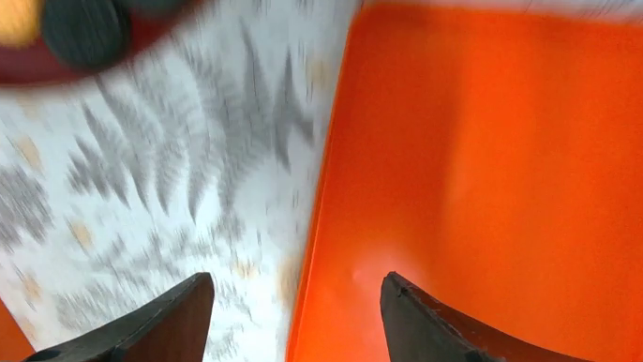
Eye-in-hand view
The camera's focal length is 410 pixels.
Quick check: fingertips to the black cookie at (84, 25), along the approach axis, how far?
(a) 5.8 centimetres (b) 19.4 centimetres (c) 13.0 centimetres (d) 8.7 centimetres
Answer: (c)
Which way, and how far, should the hand shift sideways to be centered on the black cookie at (84, 25)?
(a) 10.8 centimetres right (b) 10.8 centimetres left
Answer: (b)
